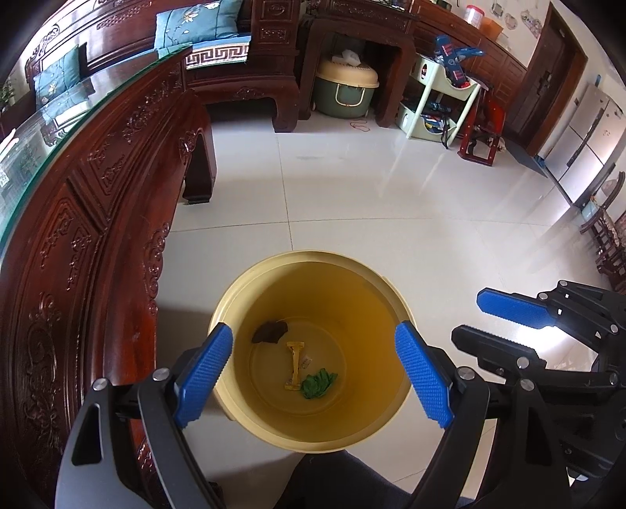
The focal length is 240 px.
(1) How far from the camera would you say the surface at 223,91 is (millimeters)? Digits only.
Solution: 730
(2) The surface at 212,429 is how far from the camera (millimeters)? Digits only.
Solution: 411
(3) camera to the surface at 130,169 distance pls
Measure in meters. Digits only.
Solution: 0.25
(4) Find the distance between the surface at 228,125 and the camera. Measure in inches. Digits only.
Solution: 39
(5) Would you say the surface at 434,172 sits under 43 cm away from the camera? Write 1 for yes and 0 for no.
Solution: 0
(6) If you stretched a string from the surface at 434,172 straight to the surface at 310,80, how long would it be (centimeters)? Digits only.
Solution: 74
